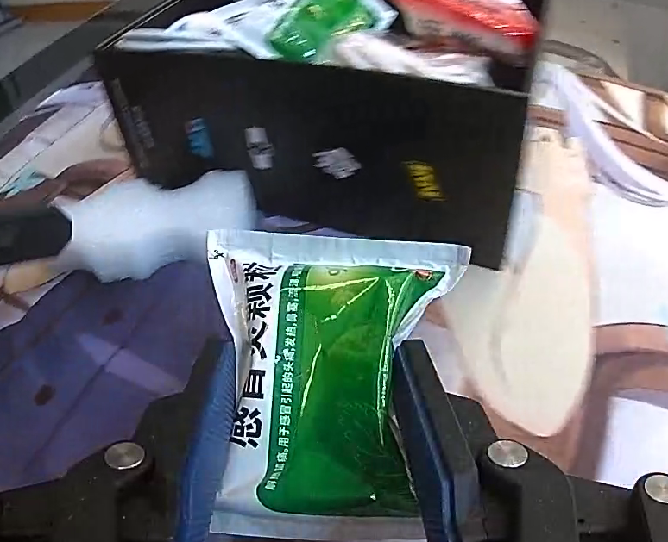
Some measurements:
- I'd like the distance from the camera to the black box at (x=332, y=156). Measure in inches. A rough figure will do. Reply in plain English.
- The black box at (x=332, y=156) sits 7 in from the camera.
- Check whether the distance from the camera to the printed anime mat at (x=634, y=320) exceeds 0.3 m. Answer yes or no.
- no
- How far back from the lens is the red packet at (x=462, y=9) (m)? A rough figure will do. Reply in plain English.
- The red packet at (x=462, y=9) is at a depth of 0.18 m.
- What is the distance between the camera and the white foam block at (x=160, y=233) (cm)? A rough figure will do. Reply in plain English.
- The white foam block at (x=160, y=233) appears at a camera distance of 19 cm.
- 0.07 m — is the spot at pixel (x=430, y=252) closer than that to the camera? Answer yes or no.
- no
